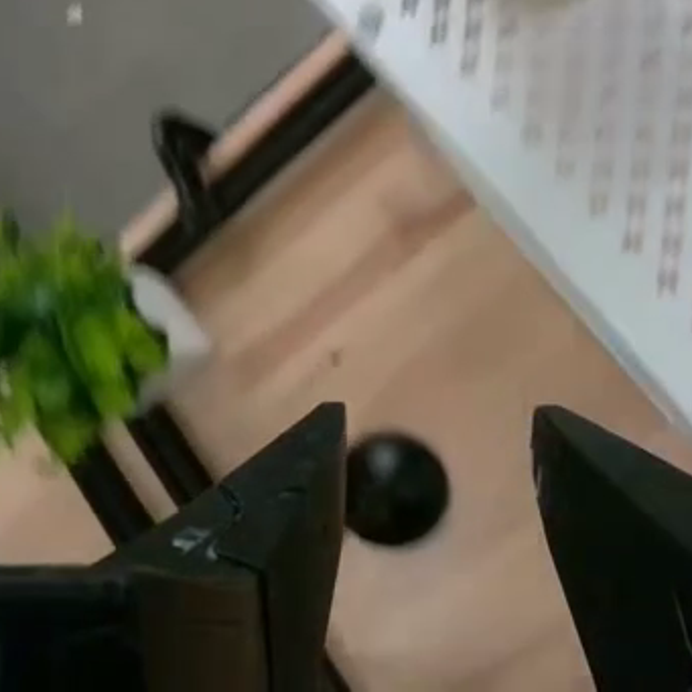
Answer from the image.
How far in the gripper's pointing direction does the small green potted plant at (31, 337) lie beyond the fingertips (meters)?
About 0.179 meters, forward only.
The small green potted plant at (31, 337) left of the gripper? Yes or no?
Yes
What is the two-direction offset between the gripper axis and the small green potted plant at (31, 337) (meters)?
Move the gripper 0.168 meters left and 0.048 meters down.
